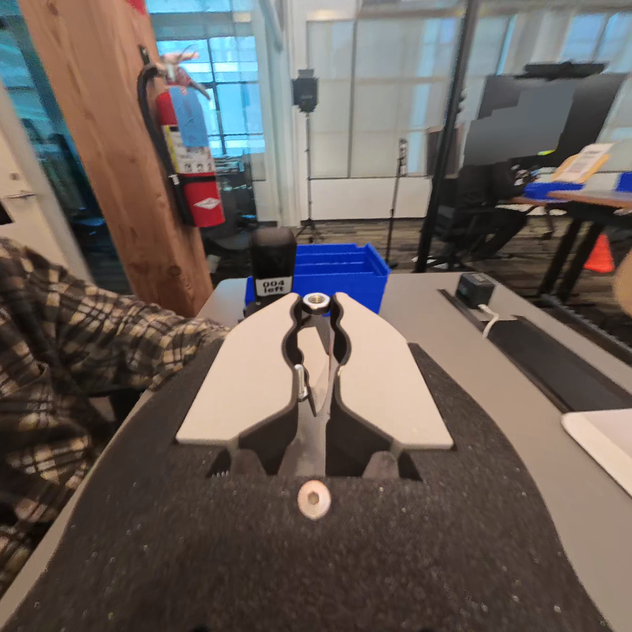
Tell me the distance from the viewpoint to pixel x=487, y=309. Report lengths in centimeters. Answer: 56 cm.
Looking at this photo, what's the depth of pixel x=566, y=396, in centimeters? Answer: 37 cm.
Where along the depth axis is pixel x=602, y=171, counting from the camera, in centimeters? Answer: 471 cm.
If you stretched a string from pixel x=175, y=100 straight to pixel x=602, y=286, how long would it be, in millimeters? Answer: 3458 mm.
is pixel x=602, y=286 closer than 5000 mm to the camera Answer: Yes.
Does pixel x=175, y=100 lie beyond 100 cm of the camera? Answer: No.
